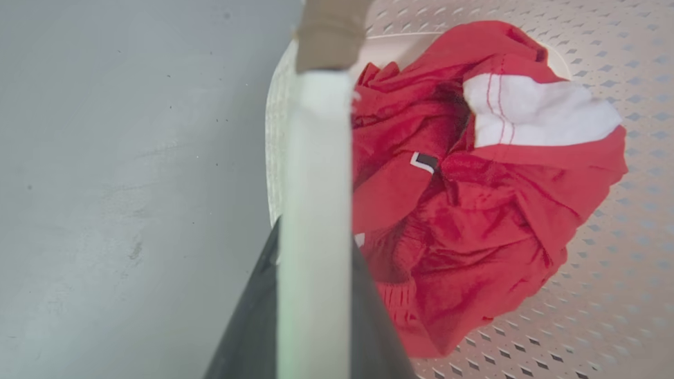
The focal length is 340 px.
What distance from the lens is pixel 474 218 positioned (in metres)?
0.209

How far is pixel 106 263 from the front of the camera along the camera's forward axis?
0.312 metres

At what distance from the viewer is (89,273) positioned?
309mm

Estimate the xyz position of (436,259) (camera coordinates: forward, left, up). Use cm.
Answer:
(21.7, -6.3, -4.4)

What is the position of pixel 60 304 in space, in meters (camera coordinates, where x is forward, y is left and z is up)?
(0.302, 0.263, -0.110)

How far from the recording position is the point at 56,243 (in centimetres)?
30.3

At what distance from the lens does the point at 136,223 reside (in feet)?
1.045

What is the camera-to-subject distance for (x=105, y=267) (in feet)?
1.023

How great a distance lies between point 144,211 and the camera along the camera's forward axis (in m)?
0.318

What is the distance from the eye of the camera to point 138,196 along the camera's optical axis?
31.7 centimetres

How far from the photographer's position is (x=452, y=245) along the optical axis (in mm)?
207
